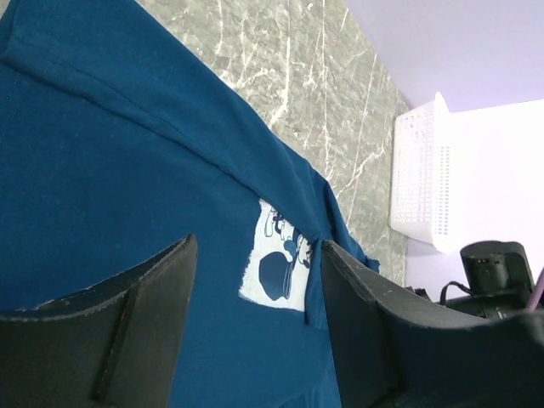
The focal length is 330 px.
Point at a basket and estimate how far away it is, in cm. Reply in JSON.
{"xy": [422, 212], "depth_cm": 71.5}
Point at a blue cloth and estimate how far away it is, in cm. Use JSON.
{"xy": [131, 152], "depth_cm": 25.7}
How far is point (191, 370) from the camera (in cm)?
30.0
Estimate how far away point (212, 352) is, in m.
0.322
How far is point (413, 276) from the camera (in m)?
0.921
